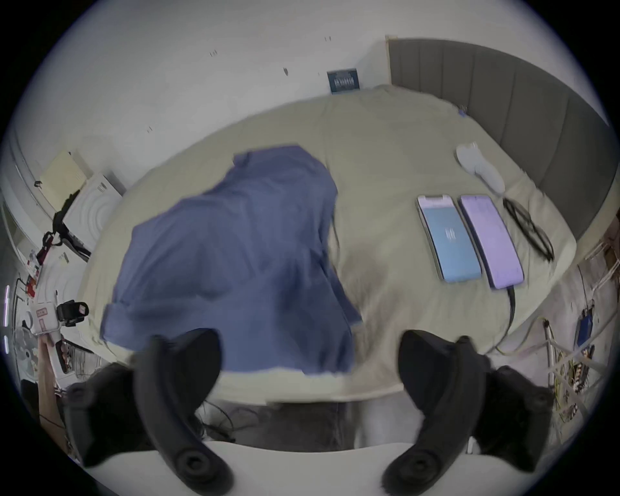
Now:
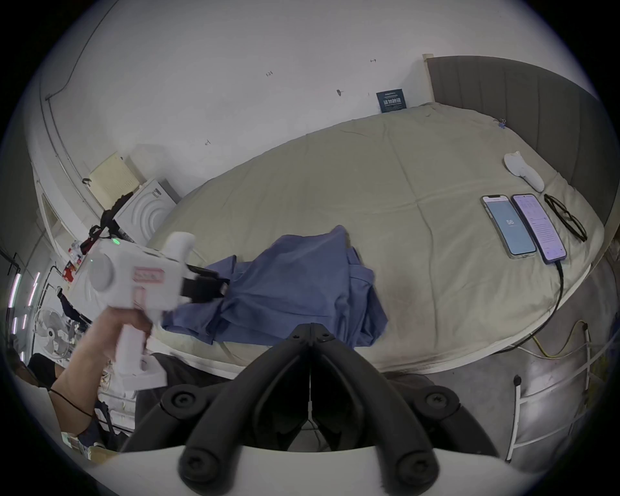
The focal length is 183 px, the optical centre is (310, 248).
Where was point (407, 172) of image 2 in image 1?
[331, 165]
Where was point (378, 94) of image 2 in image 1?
[329, 73]
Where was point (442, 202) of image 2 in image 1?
[364, 205]
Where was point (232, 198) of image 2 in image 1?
[161, 195]
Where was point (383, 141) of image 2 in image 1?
[317, 126]
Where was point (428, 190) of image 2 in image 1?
[350, 189]
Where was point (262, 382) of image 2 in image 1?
on the gripper
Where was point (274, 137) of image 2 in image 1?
[215, 120]
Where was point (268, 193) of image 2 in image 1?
[190, 190]
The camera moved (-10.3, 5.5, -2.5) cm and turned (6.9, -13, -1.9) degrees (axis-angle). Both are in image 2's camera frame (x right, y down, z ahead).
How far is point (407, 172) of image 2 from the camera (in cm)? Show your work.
Same point in image 1: (331, 165)
Lens distortion: too large to triangulate
Depth: about 36.9 cm
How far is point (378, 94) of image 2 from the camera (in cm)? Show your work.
Same point in image 1: (329, 73)
Lens distortion: too large to triangulate
Depth: about 81.2 cm
